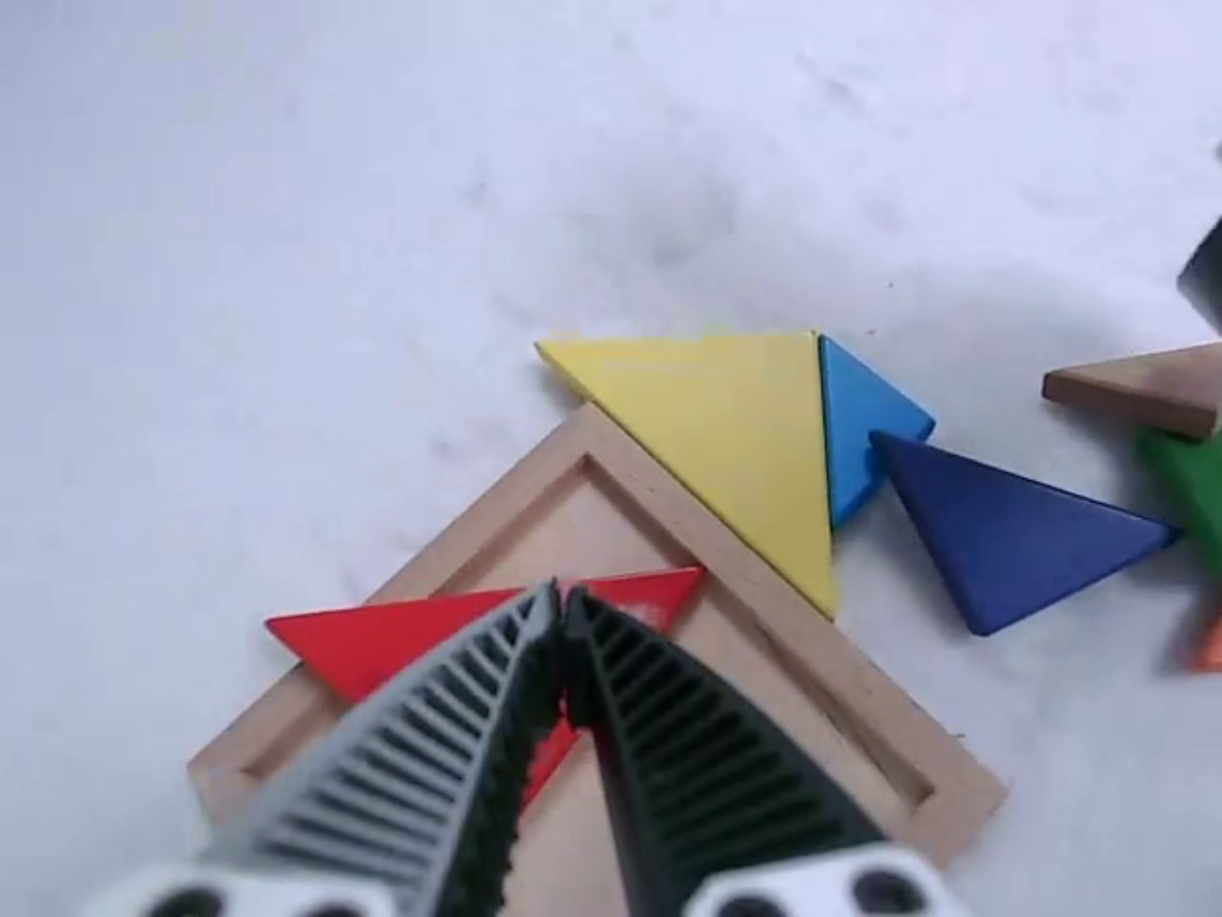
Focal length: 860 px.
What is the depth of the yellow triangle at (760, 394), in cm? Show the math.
Actual span ≈ 4.5 cm
Edge pixels: (681, 483), (814, 335)
Apparent span = √((814 − 681)² + (483 − 335)²) = 199 px
Depth = focal length × actual span ÷ apparent span = 860 × 4.5 ÷ 199 = 19.4 cm
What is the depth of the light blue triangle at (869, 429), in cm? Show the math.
Actual span ≈ 2.3 cm
Edge pixels: (826, 432), (934, 425)
Apparent span = √((934 − 826)² + (432 − 425)²) = 108 px
Depth = focal length × actual span ÷ apparent span = 860 × 2.3 ÷ 108 = 18.3 cm
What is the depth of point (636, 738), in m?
0.097
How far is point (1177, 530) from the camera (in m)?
0.172
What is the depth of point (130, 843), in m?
0.190
